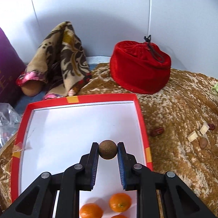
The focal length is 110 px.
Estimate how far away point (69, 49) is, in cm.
21.5
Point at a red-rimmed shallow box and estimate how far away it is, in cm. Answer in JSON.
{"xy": [84, 100], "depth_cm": 22.1}
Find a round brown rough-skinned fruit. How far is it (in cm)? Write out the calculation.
Location: (108, 149)
Edges: (108, 139), (108, 159)
Apparent size = 159 - 139 = 20 px
Actual size ~ 2.1 cm
Depth = focal length * actual size / apparent size = 110 * 2.1 / 20 = 11.6 cm
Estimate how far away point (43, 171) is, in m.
0.157
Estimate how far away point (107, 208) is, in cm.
12.6
